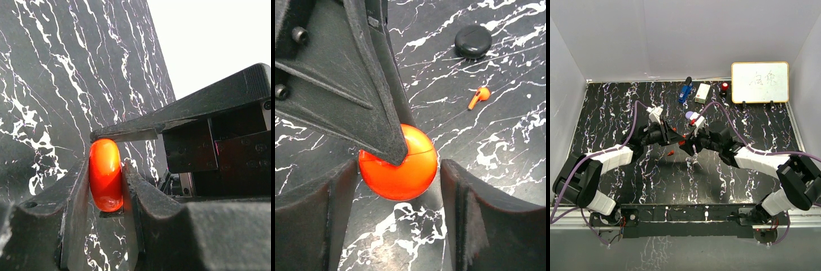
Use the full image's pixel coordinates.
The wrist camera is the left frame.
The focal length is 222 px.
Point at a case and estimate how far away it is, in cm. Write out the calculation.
Position in the image: (105, 172)
Edge pixels: (103, 138), (107, 211)
Span in pixels = sqrt((107 - 103)**2 + (211 - 138)**2) = 73 px
Real span ~ 4.7 cm
Distance from the camera = focal length * real span / span in pixels = 222 * 4.7 / 73 = 14.3 cm
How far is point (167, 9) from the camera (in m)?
0.60
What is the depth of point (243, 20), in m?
0.54
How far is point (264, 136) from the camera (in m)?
0.14
